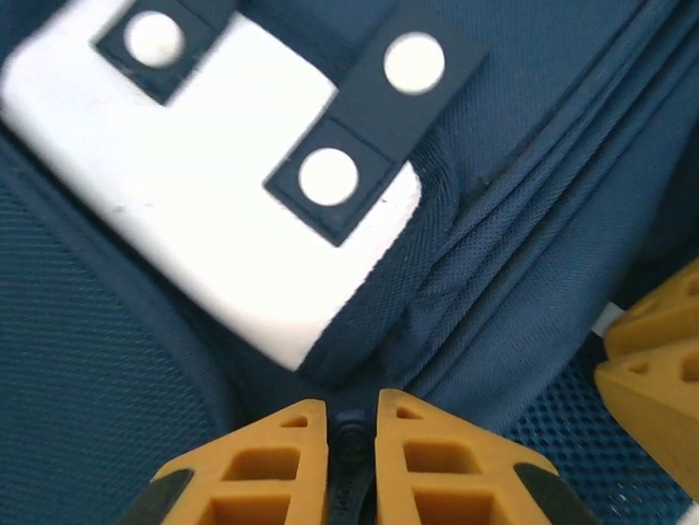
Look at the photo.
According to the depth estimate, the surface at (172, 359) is 100mm from the camera.
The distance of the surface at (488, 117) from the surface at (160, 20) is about 85mm.
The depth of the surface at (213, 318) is 109mm.
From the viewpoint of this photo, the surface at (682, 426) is 73mm away.
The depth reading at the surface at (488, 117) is 100mm.
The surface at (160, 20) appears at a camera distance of 107mm.
